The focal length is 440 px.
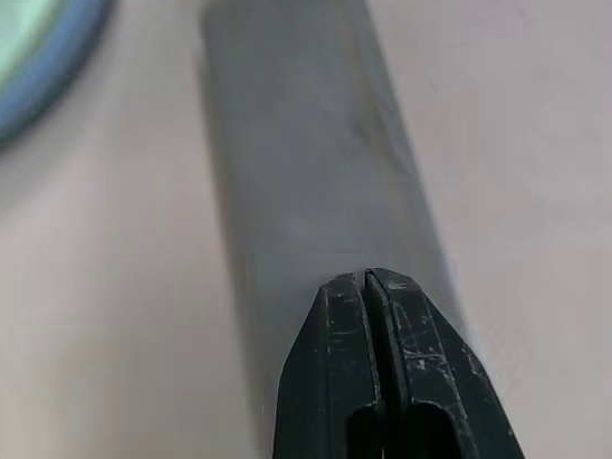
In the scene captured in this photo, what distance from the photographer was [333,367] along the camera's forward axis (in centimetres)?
6.4

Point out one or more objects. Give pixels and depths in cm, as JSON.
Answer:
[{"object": "light blue plate", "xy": [66, 53], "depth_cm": 19.8}]

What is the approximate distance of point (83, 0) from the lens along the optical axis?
0.194 meters

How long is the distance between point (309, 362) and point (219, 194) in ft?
0.335

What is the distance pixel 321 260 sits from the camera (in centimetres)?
10.8

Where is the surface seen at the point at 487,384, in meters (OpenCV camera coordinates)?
(0.026, 0.022, 0.062)

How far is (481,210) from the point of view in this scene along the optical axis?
136 mm

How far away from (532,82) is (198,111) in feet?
0.390

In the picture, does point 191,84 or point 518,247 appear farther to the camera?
point 191,84

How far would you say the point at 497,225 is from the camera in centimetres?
13.5

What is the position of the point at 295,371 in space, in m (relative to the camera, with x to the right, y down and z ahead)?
(-0.002, 0.021, 0.066)

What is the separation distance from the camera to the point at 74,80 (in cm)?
19.5

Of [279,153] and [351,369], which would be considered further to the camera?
[279,153]

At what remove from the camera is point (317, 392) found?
61 mm

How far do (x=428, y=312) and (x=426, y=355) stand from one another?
0.010 metres

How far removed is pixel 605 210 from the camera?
0.132 m

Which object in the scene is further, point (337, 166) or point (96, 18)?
point (96, 18)

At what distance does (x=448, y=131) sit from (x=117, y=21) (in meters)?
0.152
